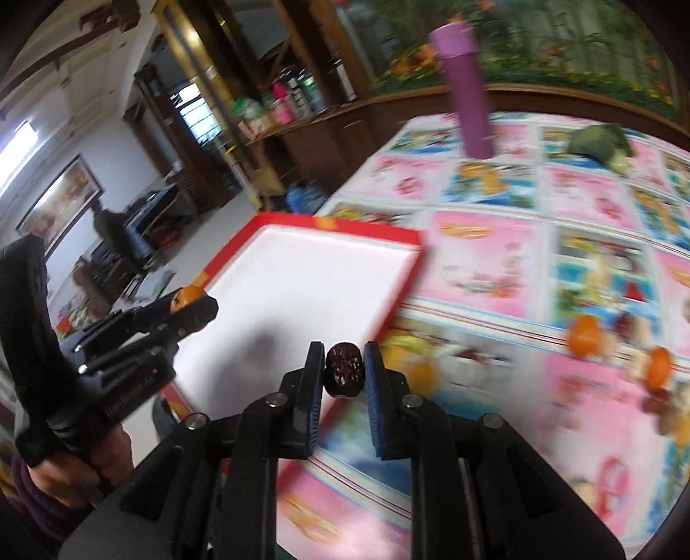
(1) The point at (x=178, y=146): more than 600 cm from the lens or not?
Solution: No.
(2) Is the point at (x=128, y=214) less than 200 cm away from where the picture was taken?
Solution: No.
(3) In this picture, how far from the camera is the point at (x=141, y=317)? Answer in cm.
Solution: ~17.3 cm.
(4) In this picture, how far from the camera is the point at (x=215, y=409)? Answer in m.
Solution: ~0.202 m.
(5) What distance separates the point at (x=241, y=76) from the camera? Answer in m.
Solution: ~1.433 m.
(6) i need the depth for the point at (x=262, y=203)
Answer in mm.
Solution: ~2210 mm.
